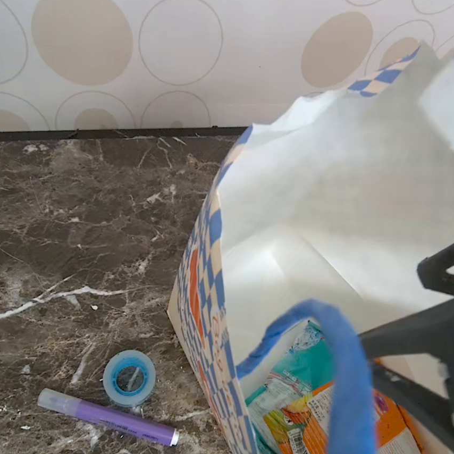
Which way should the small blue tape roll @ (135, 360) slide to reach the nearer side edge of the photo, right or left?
left

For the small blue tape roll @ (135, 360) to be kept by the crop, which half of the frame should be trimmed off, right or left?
right

